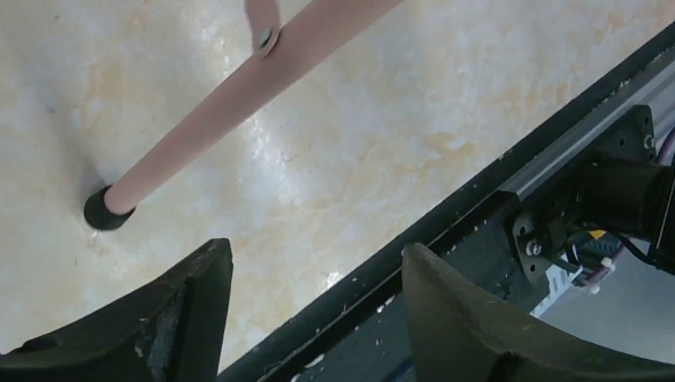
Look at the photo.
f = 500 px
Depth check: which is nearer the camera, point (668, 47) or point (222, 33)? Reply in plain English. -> Measured from the camera, the closer of point (668, 47) and point (222, 33) is point (222, 33).
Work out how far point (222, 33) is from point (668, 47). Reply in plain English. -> The actual distance between point (222, 33) and point (668, 47) is close to 452 millimetres.
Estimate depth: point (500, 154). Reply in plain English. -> The distance between the lens and point (500, 154) is 390 millimetres.
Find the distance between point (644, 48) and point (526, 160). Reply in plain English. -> The distance separating point (644, 48) and point (526, 160) is roughly 172 millimetres.
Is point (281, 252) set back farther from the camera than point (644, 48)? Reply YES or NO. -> NO
